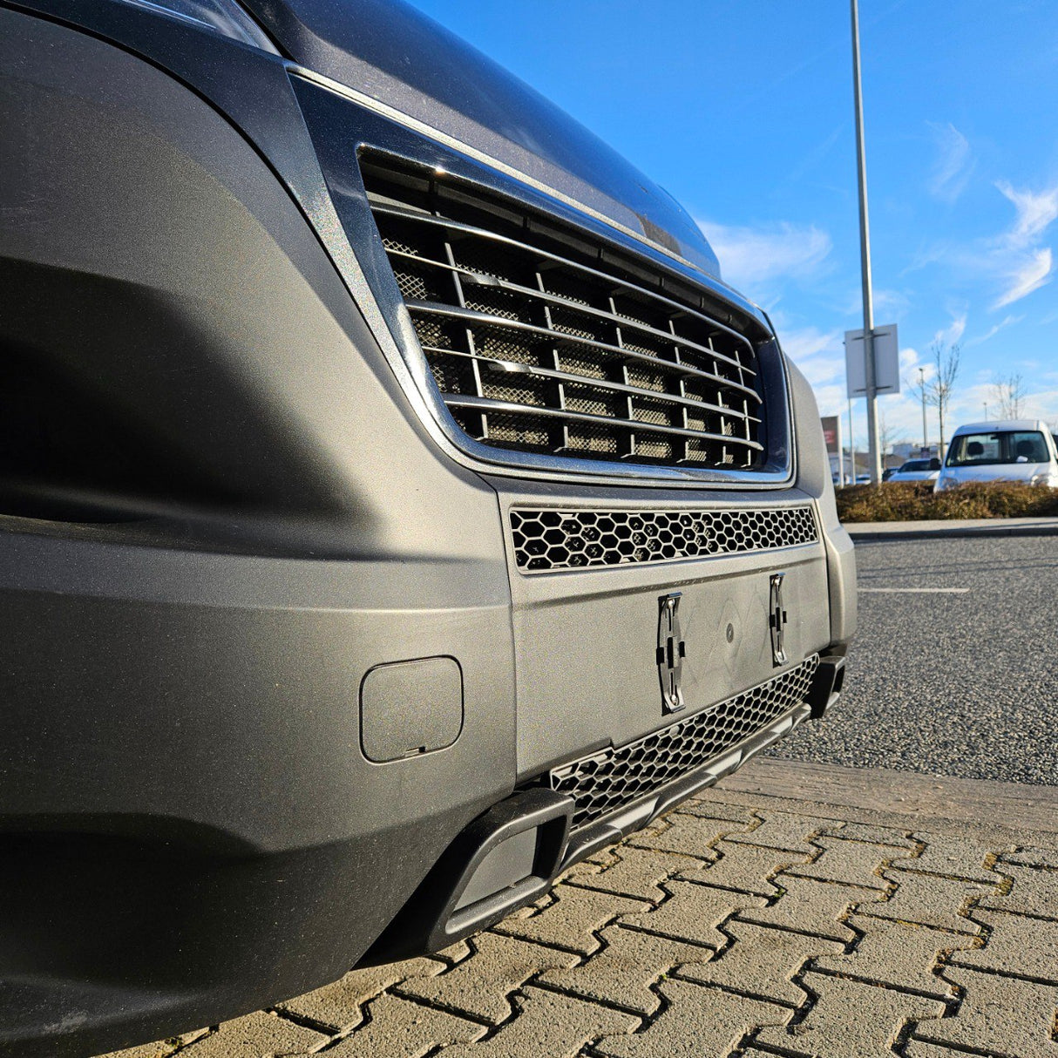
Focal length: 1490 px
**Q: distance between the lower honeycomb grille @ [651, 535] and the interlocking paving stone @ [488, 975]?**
0.6 metres

